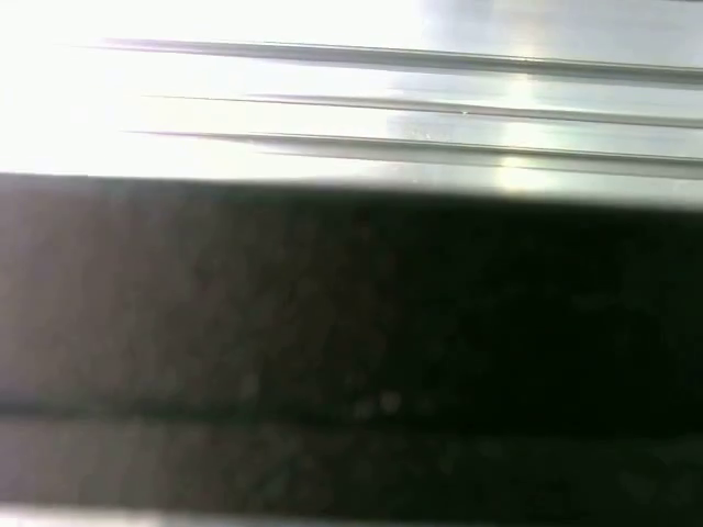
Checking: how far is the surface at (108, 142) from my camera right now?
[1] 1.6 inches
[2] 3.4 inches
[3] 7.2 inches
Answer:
[3] 7.2 inches
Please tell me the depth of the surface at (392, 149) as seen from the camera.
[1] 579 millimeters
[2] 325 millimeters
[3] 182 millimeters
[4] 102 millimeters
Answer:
[3] 182 millimeters
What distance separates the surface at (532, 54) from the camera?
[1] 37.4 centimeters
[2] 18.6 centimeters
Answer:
[2] 18.6 centimeters
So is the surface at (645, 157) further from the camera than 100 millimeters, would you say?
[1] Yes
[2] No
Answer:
[1] Yes
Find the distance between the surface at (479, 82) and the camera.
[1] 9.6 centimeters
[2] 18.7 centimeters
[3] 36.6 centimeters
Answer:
[2] 18.7 centimeters
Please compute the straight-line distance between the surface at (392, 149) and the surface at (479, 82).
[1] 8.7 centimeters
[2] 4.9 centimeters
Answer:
[2] 4.9 centimeters
